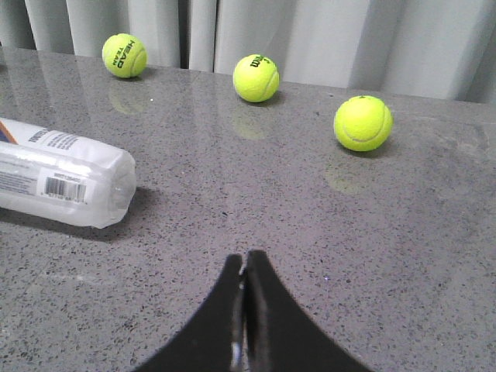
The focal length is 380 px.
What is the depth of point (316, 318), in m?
0.277
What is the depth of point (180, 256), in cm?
31.6
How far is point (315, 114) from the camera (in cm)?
55.8
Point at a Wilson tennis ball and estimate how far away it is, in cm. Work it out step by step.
Pixel: (256, 77)
Endpoints: (256, 54), (256, 101)
Size in the image = 101 − 54 = 47 px
Real size ≈ 6.6 cm
Distance = focal length × real size ÷ size in the image = 380 × 6.6 ÷ 47 = 53.4 cm
